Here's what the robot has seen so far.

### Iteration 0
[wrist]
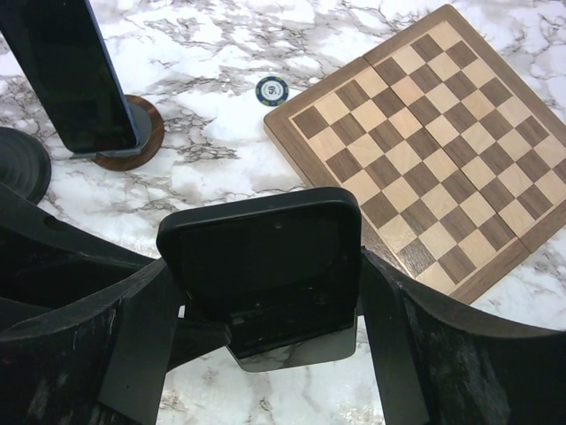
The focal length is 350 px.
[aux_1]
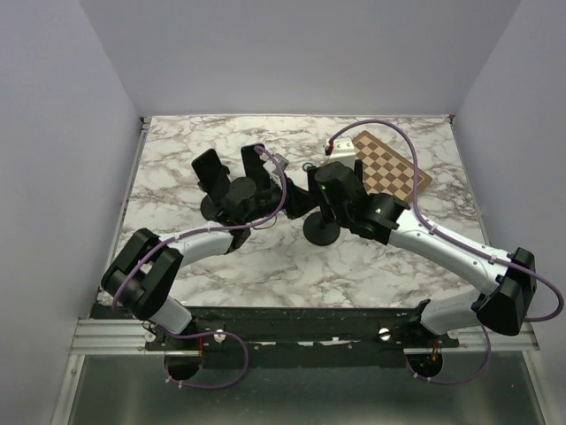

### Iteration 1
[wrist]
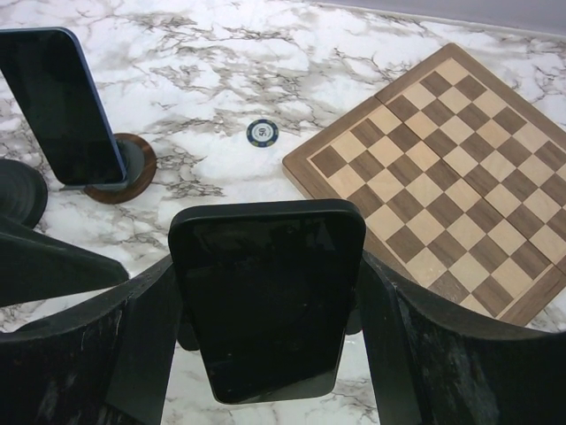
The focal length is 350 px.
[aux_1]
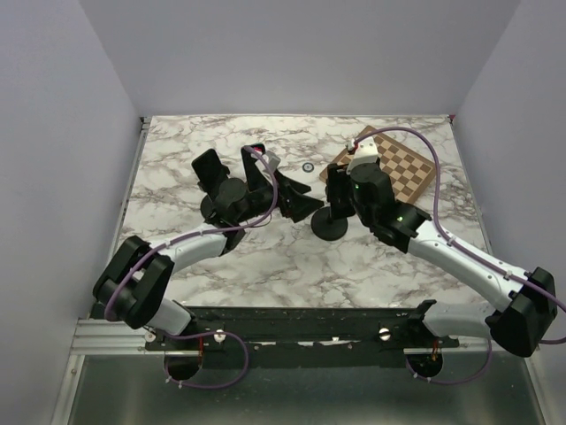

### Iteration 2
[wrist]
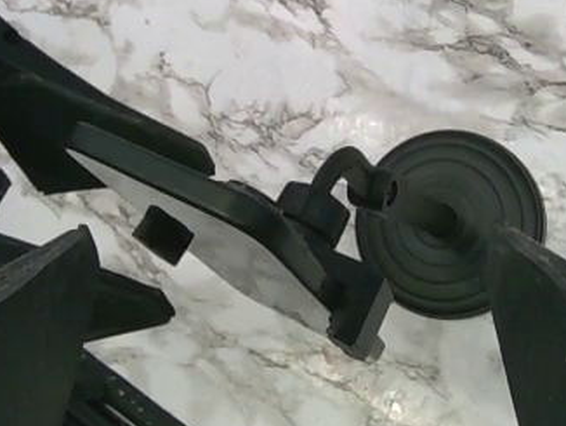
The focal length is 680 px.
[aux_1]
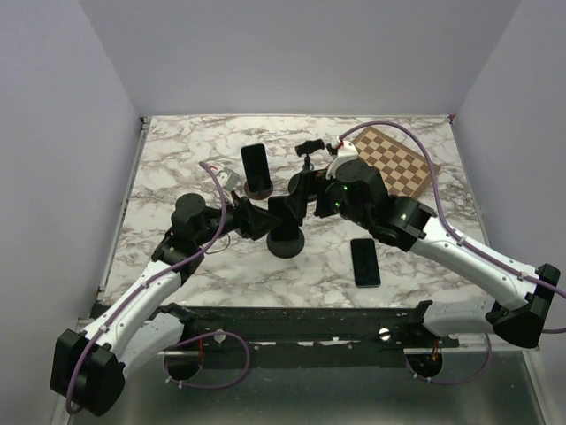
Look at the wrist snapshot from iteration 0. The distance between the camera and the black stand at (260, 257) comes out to 0.126 meters.
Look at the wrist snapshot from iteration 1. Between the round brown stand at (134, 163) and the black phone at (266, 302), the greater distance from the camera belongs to the round brown stand.
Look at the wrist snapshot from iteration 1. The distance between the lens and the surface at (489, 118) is 0.412 meters.
